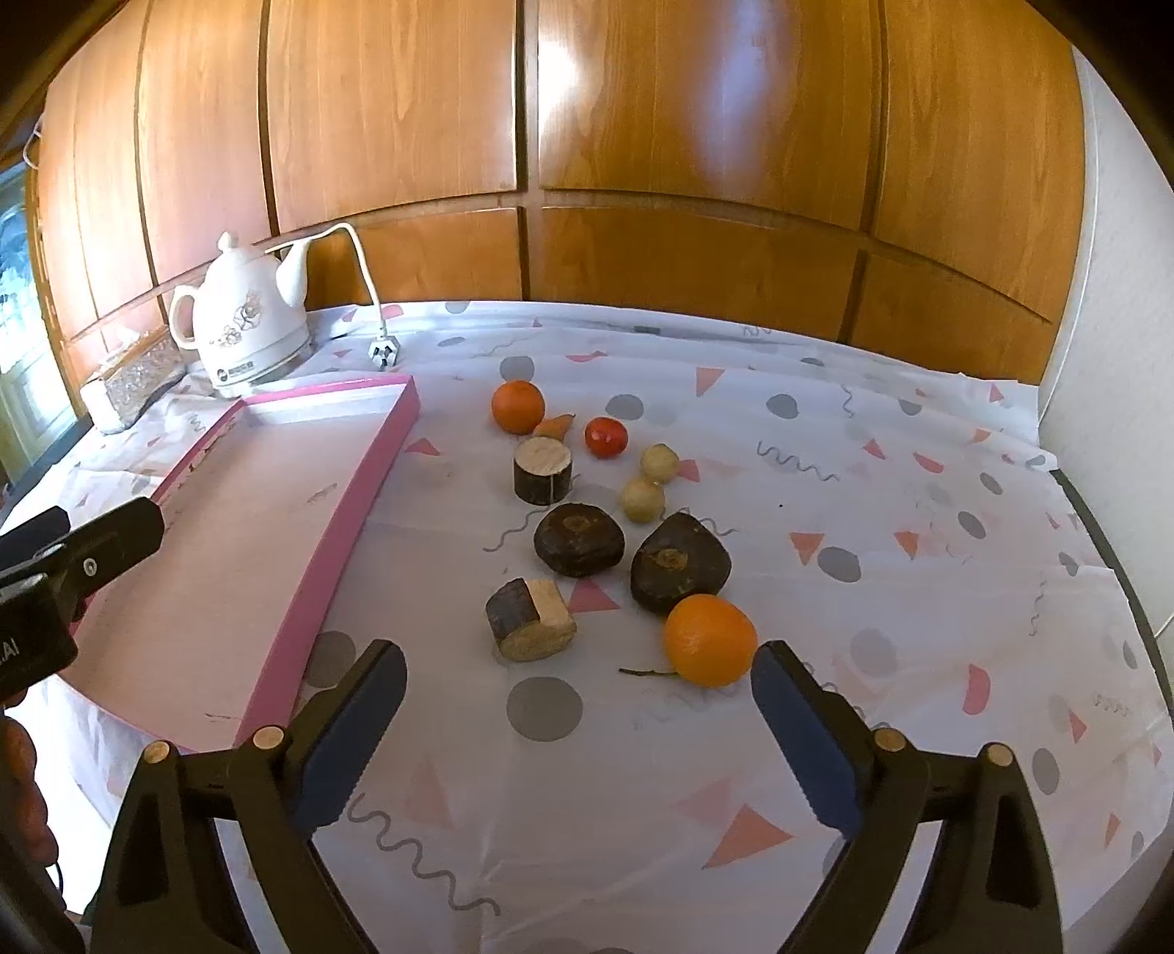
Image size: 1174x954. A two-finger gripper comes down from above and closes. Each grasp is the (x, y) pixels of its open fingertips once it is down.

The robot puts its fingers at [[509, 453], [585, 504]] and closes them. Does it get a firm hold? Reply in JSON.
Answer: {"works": true}

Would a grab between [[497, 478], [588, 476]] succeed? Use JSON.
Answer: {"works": true}

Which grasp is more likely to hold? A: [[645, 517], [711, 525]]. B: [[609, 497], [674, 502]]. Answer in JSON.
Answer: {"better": "B", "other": "finger_hits_object"}

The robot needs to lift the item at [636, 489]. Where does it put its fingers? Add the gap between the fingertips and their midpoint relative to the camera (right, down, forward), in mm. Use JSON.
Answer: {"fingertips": [[583, 502], [700, 513]], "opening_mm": 69, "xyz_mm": [38, -2, 259]}

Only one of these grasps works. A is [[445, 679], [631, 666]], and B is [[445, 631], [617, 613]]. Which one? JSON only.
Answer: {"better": "B", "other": "slips"}

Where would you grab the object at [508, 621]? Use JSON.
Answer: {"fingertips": [[466, 638], [597, 619]]}

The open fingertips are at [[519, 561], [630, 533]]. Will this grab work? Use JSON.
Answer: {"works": true}

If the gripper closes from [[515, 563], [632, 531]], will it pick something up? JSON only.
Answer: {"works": true}

